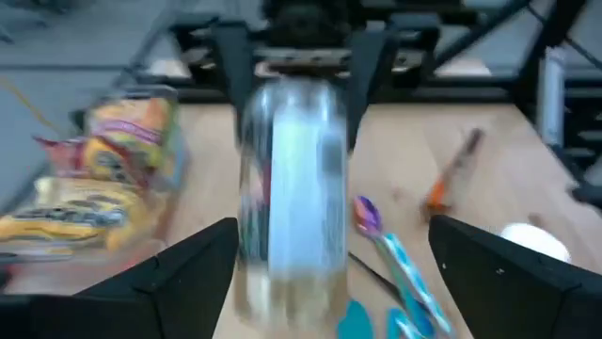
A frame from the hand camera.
How far does the camera sit from the spot at pixel (413, 211) (m)? Reply in plain English. That's 0.402 m.
What's the length of the vector from the spot at pixel (481, 119) to the spot at pixel (35, 51) (m)? Reply in plain English. About 3.598 m, straight-line.
At what distance from the camera does the spot at pixel (481, 119) appear (m)? Reply in plain English. It's roughly 0.531 m from the lens.
How far does the spot at pixel (315, 278) lie from the point of view of this shot (m)? Reply in plain English. 0.128 m, roughly.
